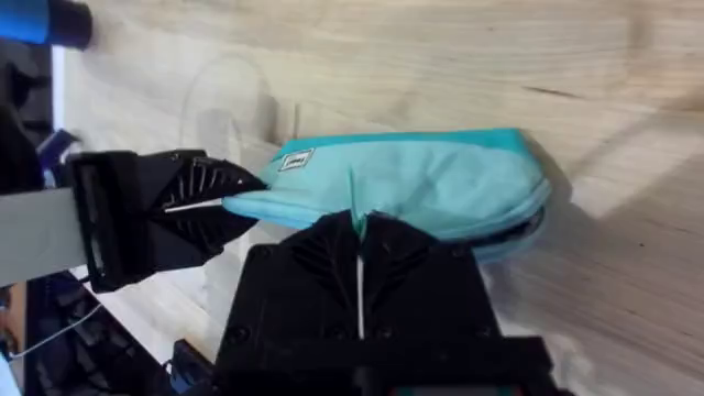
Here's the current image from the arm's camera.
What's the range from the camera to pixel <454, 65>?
Approx. 28.4 cm
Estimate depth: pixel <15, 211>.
Approx. 25.7 cm
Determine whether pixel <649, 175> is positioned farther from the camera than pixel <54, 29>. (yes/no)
No
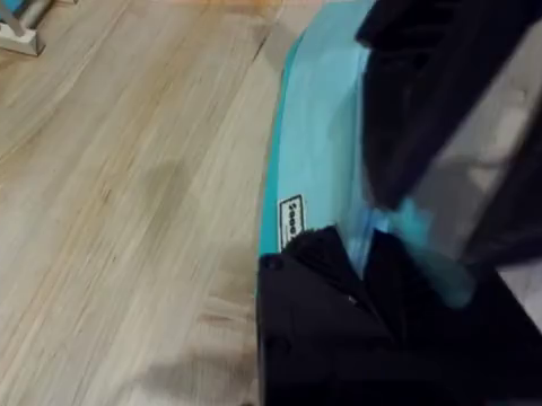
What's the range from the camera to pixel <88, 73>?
Approx. 34.8 cm
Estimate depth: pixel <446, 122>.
Approx. 11.8 cm
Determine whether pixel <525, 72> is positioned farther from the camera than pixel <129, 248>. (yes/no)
Yes
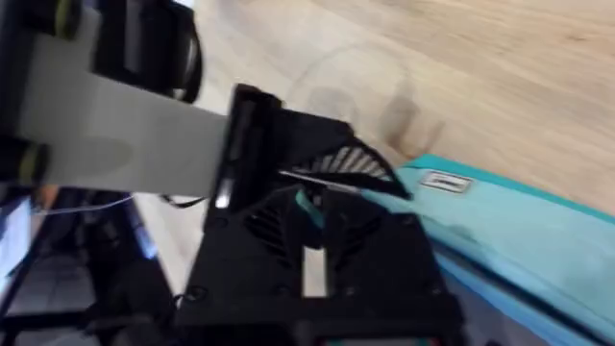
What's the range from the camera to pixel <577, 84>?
Approx. 26.1 cm
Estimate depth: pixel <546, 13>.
Approx. 28.5 cm
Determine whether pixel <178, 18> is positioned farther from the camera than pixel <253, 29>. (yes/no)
No
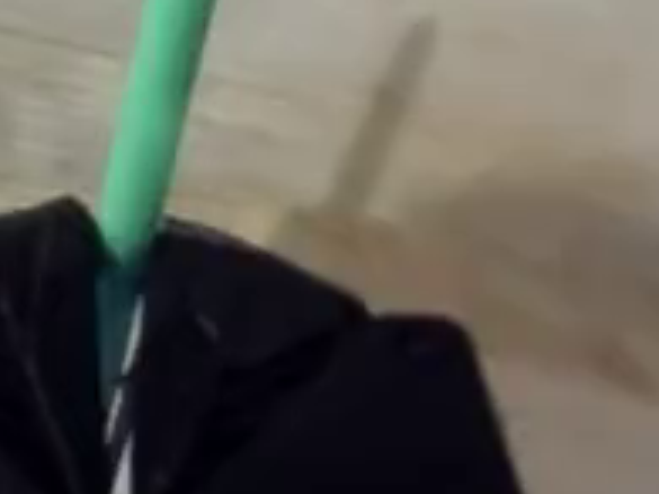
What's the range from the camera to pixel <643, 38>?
Approx. 35.2 cm
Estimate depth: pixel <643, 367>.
Approx. 34.8 cm
